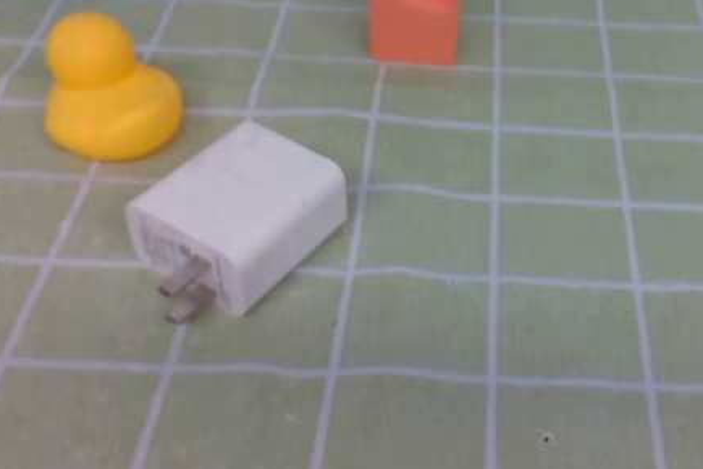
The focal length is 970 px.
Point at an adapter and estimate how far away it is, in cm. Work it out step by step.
Location: (241, 214)
Edge pixels: (164, 274), (326, 159)
Apparent size = sqrt((326 - 164)^2 + (274 - 159)^2) = 199 px
Real size ≈ 6.4 cm
Distance from the camera = focal length * real size / apparent size = 970 * 6.4 / 199 = 31.2 cm
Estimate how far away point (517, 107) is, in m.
0.409
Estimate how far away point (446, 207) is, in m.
0.361
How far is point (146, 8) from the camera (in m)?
0.445
